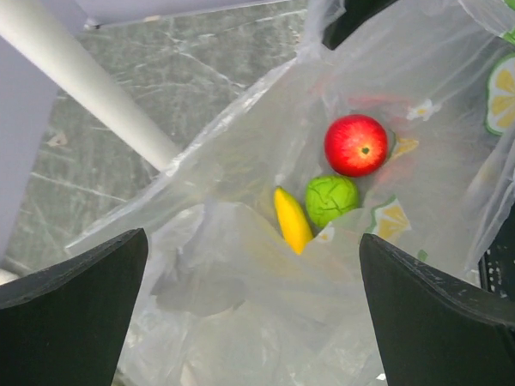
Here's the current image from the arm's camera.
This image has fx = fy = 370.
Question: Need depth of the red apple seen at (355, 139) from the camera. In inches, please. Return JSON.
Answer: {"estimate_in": 16.9}

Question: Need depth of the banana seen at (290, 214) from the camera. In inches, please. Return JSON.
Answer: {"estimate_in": 18.6}

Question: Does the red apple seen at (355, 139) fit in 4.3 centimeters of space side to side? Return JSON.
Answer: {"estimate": false}

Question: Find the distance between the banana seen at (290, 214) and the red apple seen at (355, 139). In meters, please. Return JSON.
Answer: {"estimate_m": 0.122}

